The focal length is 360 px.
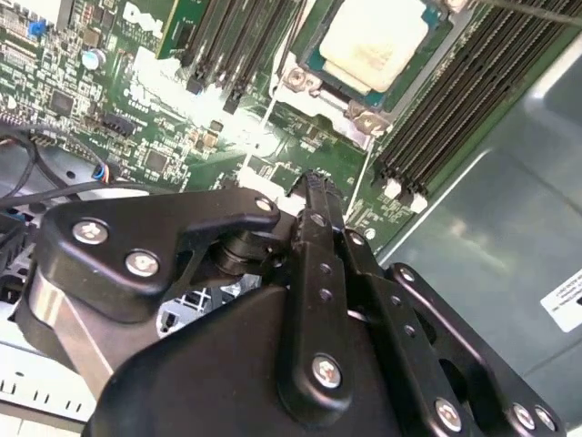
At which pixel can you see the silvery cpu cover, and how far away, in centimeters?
(375, 44), 17.7 centimeters

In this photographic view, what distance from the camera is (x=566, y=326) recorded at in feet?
0.429

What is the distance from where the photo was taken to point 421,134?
20.7 centimetres

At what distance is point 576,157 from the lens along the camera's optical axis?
0.514 ft

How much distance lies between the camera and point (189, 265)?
0.096m

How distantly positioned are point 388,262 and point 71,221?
212mm

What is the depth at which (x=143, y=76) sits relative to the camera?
7.60 inches

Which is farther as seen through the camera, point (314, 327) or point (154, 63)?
point (154, 63)

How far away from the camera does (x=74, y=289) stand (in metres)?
0.066

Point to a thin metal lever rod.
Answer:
(533,11)

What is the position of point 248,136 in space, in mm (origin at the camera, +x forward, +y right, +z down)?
(212, -24, -47)

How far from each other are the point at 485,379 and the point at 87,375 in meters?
0.089

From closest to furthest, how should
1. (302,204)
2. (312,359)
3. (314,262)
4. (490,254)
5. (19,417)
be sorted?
(312,359) → (314,262) → (302,204) → (490,254) → (19,417)

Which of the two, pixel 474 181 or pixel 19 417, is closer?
pixel 474 181

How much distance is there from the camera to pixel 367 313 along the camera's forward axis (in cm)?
9.3

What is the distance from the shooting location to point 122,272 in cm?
6.5

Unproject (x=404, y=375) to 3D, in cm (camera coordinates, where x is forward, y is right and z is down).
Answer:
(7.1, 2.3, 3.2)

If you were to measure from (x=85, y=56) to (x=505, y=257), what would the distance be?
22.6 cm

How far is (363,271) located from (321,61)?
0.402 feet
